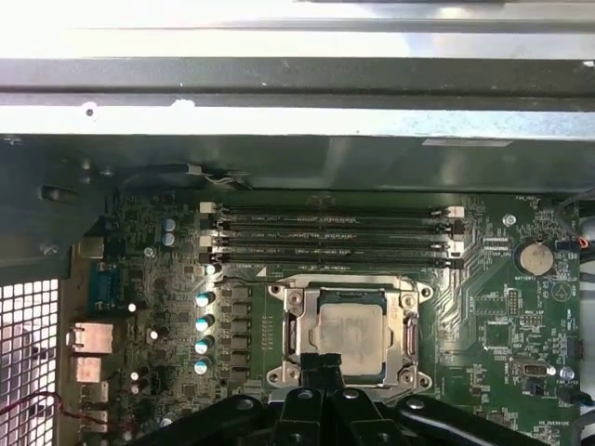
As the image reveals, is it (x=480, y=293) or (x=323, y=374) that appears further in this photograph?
(x=480, y=293)

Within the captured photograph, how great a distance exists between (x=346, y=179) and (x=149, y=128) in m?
0.132

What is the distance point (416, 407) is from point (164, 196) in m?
0.193

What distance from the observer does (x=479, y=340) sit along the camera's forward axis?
229 millimetres

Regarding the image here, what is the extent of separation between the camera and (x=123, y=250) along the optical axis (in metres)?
0.236

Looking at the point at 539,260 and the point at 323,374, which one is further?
the point at 539,260

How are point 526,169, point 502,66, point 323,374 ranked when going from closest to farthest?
1. point 502,66
2. point 323,374
3. point 526,169

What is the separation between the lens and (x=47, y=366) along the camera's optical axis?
19.3 centimetres

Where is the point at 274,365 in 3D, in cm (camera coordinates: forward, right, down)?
(23.2, -1.3, 8.7)

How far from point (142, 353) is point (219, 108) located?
0.200 metres

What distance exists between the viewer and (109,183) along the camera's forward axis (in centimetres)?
19.4

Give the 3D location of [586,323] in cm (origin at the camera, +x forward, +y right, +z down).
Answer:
(24.0, 19.1, 6.4)

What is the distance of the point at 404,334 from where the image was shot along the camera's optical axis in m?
0.225

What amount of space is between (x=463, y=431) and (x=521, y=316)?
6.54 inches

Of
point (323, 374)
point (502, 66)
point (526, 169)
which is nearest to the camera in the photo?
point (502, 66)

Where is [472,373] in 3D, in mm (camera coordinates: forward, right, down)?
(228, 111, 92)

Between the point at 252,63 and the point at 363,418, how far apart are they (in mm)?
96

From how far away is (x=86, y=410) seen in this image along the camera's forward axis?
0.219 metres

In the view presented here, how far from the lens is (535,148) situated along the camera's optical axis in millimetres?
136

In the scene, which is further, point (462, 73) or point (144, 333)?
point (144, 333)

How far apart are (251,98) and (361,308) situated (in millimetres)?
166

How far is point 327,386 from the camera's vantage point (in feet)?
0.419

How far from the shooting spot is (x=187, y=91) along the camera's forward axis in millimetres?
88
